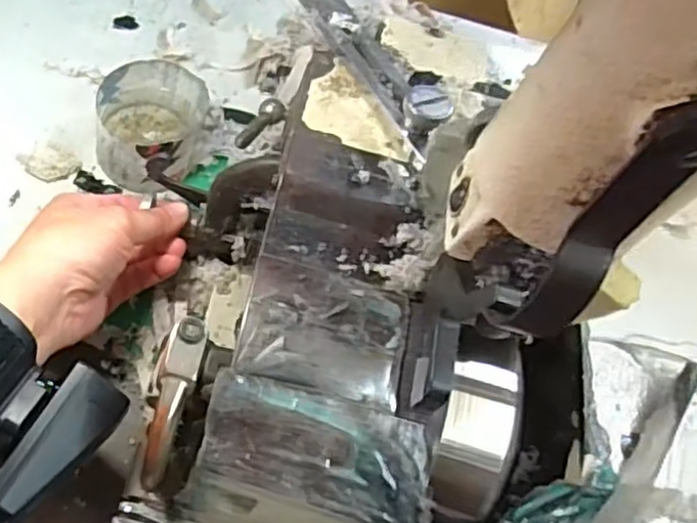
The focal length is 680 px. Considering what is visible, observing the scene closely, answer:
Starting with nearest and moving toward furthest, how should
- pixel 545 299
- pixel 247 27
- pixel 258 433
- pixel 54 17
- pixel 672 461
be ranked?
pixel 545 299 → pixel 258 433 → pixel 672 461 → pixel 54 17 → pixel 247 27

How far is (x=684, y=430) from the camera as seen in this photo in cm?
28.6

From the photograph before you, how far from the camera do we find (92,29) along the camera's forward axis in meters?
0.477

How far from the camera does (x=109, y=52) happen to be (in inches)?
18.52

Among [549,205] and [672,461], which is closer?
[549,205]

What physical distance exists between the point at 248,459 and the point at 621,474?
12.9 cm

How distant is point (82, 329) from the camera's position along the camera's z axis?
0.309 metres

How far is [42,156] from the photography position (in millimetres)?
408

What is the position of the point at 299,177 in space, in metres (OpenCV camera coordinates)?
(-0.023, -0.036, 0.291)

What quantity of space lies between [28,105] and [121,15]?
0.112 metres

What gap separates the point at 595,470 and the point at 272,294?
0.126 m

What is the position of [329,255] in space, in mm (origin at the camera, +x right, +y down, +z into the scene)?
(-10, -3, 282)

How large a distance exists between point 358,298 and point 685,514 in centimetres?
12.8

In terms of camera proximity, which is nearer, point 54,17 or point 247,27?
point 54,17

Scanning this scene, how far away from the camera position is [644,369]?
0.963 ft

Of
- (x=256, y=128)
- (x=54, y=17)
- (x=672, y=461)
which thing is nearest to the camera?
(x=672, y=461)

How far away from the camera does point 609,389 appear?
287 mm

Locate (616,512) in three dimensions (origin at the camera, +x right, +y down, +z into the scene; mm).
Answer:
(84, 83, 261)

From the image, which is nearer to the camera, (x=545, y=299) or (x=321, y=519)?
(x=545, y=299)

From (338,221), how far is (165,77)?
20.3 cm

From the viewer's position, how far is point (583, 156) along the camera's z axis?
0.586 ft

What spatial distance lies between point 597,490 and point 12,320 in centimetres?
22.7

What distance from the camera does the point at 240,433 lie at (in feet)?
0.799
